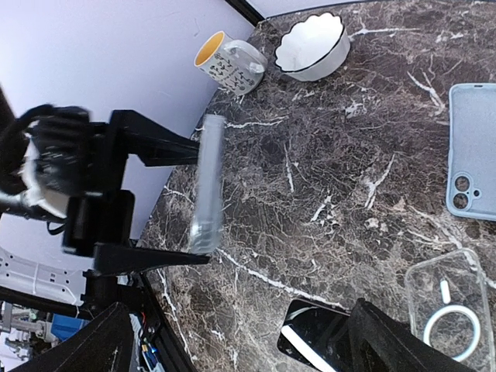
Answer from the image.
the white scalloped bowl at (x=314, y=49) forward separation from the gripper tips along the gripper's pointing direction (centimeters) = 41
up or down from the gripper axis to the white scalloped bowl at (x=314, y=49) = up
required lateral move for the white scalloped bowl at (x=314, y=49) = right
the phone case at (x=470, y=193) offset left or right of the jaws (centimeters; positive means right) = +22
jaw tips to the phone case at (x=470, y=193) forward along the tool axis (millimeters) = 106
